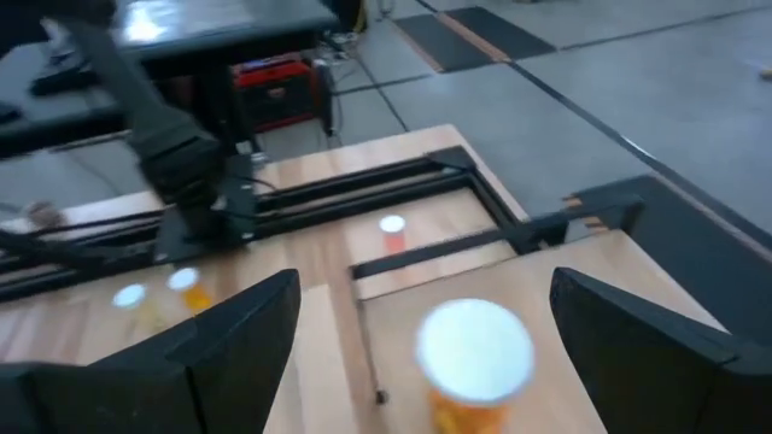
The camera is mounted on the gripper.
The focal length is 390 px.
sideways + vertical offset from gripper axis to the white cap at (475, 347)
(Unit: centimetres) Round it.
right: 2, down: 5
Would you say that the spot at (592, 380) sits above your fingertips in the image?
no
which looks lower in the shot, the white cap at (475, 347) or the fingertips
the white cap at (475, 347)
